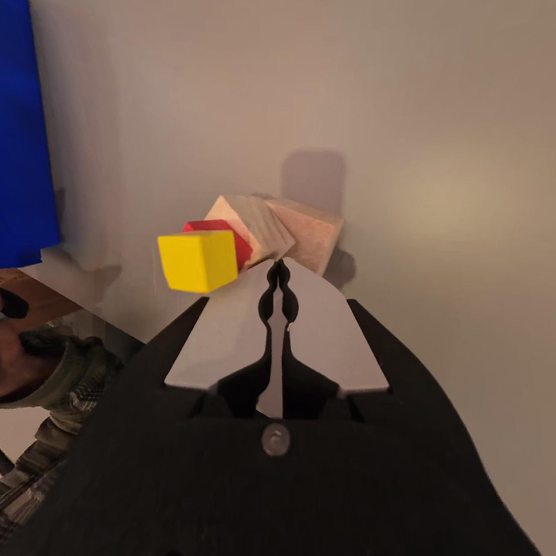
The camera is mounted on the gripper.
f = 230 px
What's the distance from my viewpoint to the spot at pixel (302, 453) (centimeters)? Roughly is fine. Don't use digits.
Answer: Five centimetres
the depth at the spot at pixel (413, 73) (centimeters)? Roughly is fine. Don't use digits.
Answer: Fourteen centimetres
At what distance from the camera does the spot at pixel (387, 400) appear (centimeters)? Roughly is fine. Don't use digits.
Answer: Six centimetres
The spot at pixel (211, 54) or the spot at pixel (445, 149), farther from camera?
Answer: The spot at pixel (211, 54)
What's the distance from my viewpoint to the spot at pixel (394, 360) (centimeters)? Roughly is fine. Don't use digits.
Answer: Seven centimetres
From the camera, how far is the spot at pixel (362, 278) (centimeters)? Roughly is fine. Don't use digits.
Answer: Twenty centimetres
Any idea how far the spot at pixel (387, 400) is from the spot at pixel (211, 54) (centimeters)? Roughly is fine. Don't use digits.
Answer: Twenty-six centimetres
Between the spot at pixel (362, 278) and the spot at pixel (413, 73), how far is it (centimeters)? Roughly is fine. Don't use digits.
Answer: Fourteen centimetres
